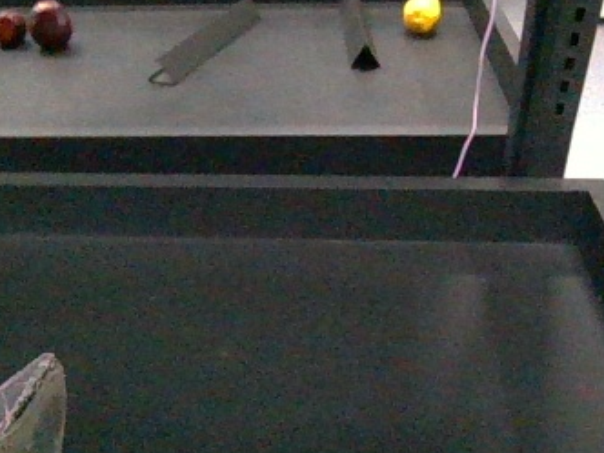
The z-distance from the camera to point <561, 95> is 0.746 m.
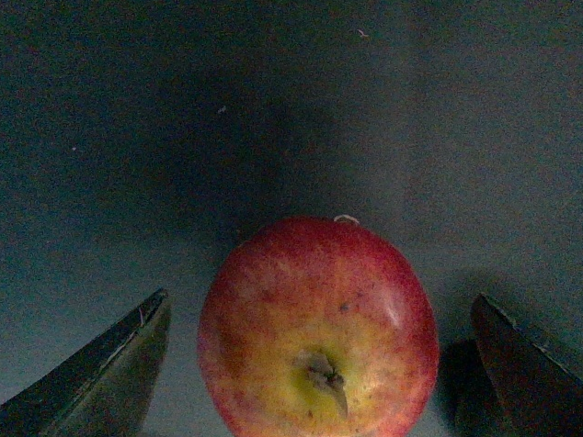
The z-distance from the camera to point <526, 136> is 0.162 m.
